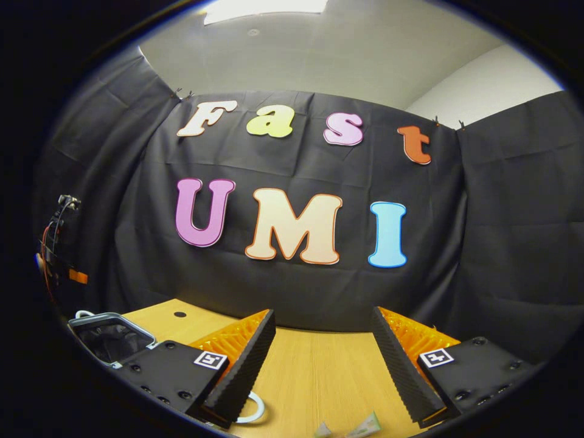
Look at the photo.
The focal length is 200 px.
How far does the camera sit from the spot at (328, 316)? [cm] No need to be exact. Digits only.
69

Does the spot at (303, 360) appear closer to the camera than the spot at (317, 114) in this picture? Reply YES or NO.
YES.

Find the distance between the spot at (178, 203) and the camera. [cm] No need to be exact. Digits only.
76

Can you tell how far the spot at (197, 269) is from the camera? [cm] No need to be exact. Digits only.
73

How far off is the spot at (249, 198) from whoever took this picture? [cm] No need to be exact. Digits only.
77

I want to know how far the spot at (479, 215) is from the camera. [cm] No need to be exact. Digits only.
64

